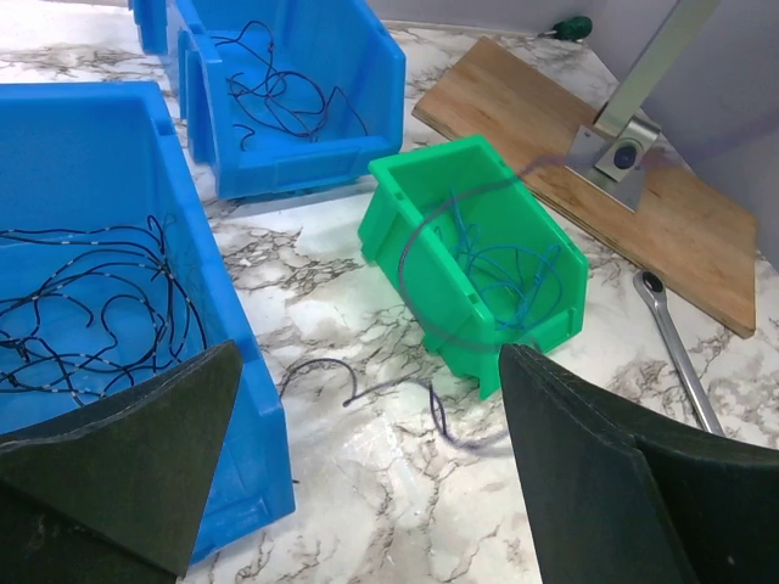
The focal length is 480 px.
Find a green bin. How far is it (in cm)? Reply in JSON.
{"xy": [429, 195], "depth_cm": 41.7}
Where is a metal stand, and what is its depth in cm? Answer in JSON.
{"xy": [606, 152], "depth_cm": 53.1}
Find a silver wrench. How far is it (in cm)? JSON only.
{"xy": [650, 286], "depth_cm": 49.8}
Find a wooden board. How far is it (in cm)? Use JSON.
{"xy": [688, 234], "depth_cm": 55.9}
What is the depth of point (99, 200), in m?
0.301
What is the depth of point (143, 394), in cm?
9.9
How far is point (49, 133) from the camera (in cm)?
25.1
